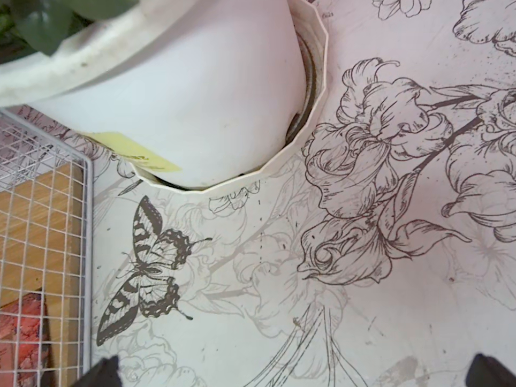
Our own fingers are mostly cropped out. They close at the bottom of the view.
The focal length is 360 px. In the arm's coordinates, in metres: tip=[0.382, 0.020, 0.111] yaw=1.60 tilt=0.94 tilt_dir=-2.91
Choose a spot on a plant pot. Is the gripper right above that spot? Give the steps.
Plant pot: at (180, 82)
Where the gripper would land: (349, 371)
Gap right in the picture ≈ -0.047 m
Gap up in the picture ≈ 0.099 m
Picture right, in the arm's axes = (cos(yaw), sin(yaw)) = (cos(1.60), sin(1.60)) = (-0.029, 1.000)
Picture up, in the arm's axes = (-sin(yaw), cos(yaw)) = (-1.000, -0.029)
Move = gap right × picture right + gap up × picture up = -0.047 × (-0.029, 1.000) + 0.099 × (-1.000, -0.029) = (-0.098, -0.050) m
Goal = tip + move = (0.382, 0.020) + (-0.098, -0.050) = (0.284, -0.030) m
Distance to move = √((-0.098)² + (-0.050)²) = 0.110 m
Lined up (within 0.02 m)? 0.110 ≥ 0.02, so no
